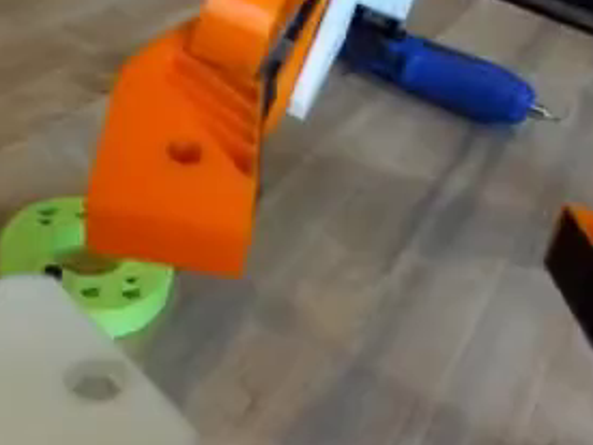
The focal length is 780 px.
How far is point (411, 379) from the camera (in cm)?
39.6
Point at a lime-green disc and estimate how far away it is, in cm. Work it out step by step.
Pixel: (121, 289)
Endpoints: (9, 221), (165, 303)
Size in the image = √((165 − 9)² + (303 − 221)²) = 176 px
Real size ≈ 9.0 cm
Depth = focal length × real size / size in the image = 780 × 9.0 / 176 = 39.9 cm
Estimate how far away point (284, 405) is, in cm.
36.5
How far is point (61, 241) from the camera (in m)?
0.397
